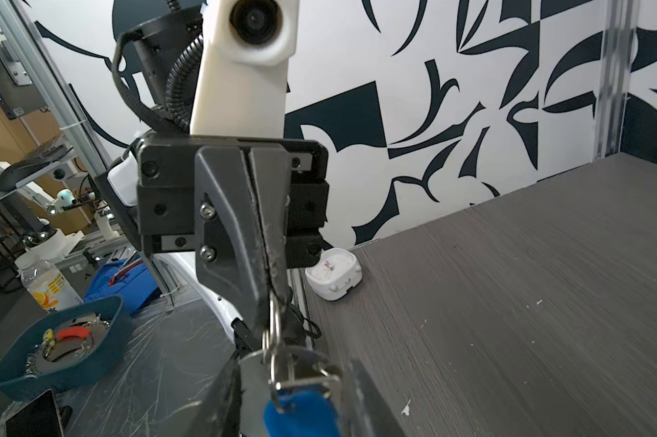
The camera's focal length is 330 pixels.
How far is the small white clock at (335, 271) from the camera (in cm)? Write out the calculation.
Physical span: about 9.7 cm
Edge pixels: (315, 293), (353, 254)
Span in pixels = sqrt((353 - 315)^2 + (293 - 254)^2) = 54 px
Depth = focal length * physical span / span in pixels = 330 * 9.7 / 54 = 59.3 cm
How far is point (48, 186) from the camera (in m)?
1.057
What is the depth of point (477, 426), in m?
0.375
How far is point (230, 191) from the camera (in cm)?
13.4
